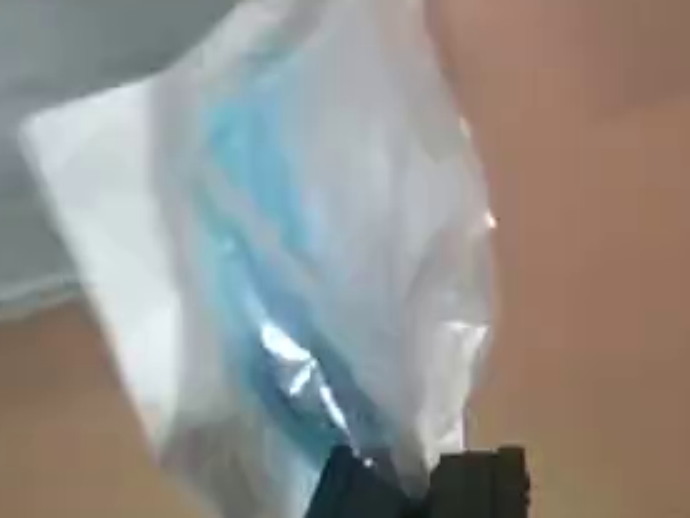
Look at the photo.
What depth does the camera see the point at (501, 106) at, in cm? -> 45.8
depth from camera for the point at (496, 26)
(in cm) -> 43.5
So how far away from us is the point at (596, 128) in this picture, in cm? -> 47.3
